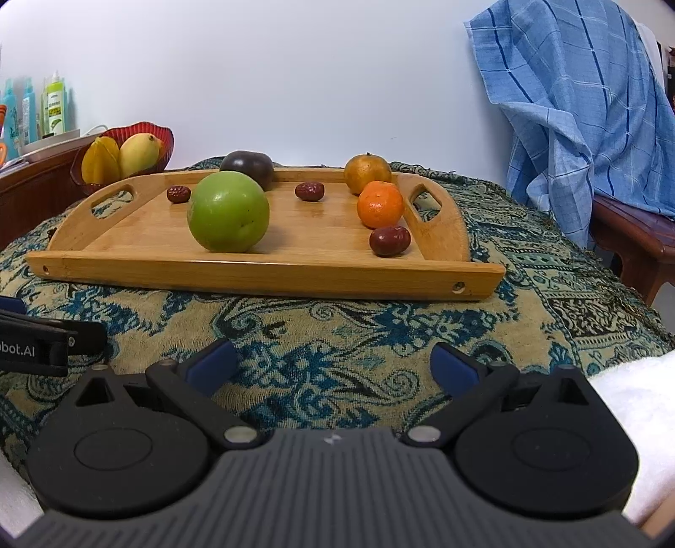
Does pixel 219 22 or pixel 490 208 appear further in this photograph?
pixel 219 22

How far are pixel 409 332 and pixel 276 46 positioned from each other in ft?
2.22

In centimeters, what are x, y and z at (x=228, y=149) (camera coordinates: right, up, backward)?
(-24.9, 28.2, -67.2)

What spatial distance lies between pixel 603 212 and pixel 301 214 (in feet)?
1.84

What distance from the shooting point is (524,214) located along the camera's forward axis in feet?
1.27

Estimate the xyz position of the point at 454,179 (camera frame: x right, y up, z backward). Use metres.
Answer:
(0.216, 0.162, -0.525)

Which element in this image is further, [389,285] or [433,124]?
[433,124]

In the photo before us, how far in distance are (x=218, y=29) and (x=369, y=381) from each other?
769 mm

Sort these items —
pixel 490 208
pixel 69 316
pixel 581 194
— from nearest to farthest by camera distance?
pixel 69 316
pixel 490 208
pixel 581 194

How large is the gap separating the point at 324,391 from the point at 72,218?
0.28 meters

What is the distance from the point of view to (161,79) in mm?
576

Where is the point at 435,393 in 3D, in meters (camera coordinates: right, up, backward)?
(0.048, -0.060, -0.137)

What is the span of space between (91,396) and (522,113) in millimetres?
685

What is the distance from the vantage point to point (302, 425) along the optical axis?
0.12 m

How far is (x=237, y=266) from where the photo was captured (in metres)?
0.18

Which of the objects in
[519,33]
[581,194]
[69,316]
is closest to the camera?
[69,316]

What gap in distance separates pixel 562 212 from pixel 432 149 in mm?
334

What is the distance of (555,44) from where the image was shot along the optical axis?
39.1 cm

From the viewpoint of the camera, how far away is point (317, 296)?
7.57 inches

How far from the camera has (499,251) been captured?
10.28 inches

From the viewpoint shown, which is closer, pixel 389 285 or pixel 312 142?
pixel 389 285

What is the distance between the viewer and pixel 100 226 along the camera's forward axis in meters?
0.25

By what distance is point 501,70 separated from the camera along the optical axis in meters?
0.53
